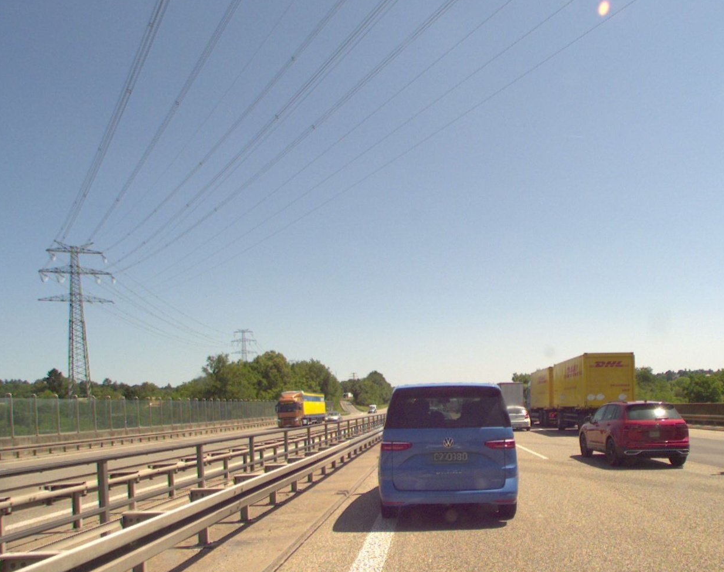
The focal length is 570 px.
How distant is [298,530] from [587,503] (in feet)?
14.5

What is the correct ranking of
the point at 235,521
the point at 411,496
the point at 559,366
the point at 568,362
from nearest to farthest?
the point at 411,496 < the point at 235,521 < the point at 568,362 < the point at 559,366

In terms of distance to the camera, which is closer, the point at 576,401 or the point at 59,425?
the point at 576,401

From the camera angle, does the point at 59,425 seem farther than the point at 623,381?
Yes

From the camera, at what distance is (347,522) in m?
7.22

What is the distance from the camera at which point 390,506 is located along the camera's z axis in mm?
7223

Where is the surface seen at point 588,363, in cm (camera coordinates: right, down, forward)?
(1126, 367, 2689)

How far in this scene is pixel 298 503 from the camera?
8.52 metres

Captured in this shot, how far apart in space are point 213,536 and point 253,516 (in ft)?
4.58

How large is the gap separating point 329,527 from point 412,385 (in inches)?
82.9

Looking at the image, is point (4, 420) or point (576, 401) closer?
point (576, 401)

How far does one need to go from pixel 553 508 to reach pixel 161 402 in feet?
161

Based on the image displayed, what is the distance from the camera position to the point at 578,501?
8.12m

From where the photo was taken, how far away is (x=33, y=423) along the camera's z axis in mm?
36155

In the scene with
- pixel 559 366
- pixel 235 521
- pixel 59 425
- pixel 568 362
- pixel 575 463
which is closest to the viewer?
pixel 235 521

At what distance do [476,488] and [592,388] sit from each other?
2231 centimetres

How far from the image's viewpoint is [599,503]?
25.8ft

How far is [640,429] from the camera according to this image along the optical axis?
40.5 ft

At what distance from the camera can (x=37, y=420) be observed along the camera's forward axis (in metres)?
36.1

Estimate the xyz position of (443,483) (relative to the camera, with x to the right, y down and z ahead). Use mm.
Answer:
(1039, 2440, 6831)

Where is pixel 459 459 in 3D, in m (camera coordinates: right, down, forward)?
(1.26, 2.17, 6.94)

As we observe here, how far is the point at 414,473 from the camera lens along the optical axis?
695cm

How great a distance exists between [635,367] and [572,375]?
3.61 meters
